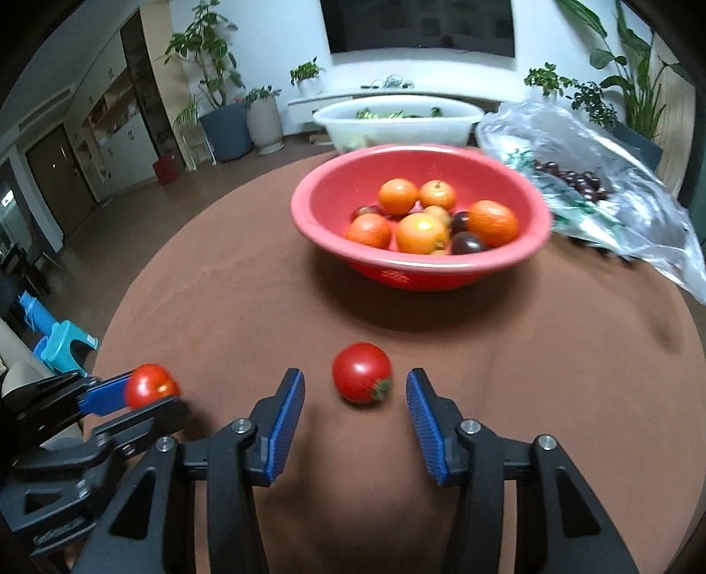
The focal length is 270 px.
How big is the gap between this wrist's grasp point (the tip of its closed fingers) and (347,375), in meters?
0.006

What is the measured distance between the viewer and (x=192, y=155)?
2078mm

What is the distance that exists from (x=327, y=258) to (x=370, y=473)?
167 mm

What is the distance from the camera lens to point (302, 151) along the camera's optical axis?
1.801 m

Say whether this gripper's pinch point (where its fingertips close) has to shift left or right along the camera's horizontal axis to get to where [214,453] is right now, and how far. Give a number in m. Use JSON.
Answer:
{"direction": "left", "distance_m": 0.037}

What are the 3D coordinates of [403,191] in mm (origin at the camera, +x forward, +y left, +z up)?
(231, -46, 105)

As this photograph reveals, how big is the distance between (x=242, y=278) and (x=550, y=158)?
38.1 centimetres

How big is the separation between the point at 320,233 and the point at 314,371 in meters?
0.084

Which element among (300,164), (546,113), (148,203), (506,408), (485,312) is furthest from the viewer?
(148,203)

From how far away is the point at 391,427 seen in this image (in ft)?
0.447

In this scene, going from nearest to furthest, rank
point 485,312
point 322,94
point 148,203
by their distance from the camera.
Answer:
point 485,312 → point 322,94 → point 148,203

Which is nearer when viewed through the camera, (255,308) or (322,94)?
(255,308)

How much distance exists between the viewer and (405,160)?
0.247m

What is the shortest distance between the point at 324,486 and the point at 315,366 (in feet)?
0.245

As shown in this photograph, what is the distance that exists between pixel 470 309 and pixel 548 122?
0.278 m

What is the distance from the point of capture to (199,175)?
6.582ft

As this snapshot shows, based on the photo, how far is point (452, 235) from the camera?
20.9 centimetres

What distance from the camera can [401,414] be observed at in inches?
5.51

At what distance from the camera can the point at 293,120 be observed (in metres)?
1.721

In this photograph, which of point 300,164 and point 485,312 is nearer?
point 485,312

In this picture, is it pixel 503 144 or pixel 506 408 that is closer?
pixel 506 408

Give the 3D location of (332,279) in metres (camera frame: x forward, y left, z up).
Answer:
(0.209, 0.016, 0.020)

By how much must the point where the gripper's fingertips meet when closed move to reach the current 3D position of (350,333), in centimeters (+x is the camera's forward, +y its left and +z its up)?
(4.8, 0.3, 1.8)

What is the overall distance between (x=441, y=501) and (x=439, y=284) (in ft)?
0.414

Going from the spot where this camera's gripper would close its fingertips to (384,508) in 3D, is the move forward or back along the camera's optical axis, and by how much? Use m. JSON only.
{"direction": "back", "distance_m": 0.021}

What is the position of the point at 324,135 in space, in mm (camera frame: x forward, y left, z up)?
(1931, 240, 1421)

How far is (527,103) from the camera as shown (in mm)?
215
